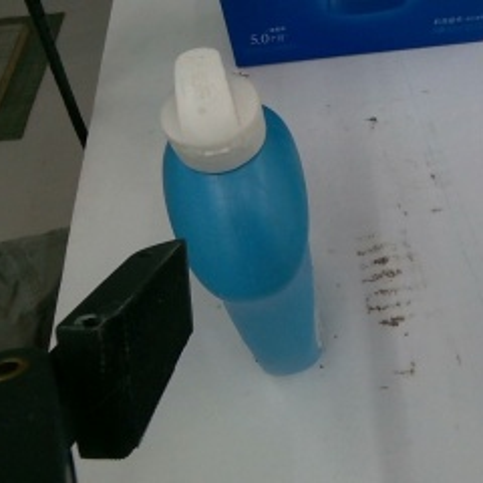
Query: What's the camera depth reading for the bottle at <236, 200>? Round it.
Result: 0.15m
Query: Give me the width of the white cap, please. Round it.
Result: 0.03m
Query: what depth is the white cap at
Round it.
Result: 0.13m
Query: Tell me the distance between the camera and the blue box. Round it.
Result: 0.39m
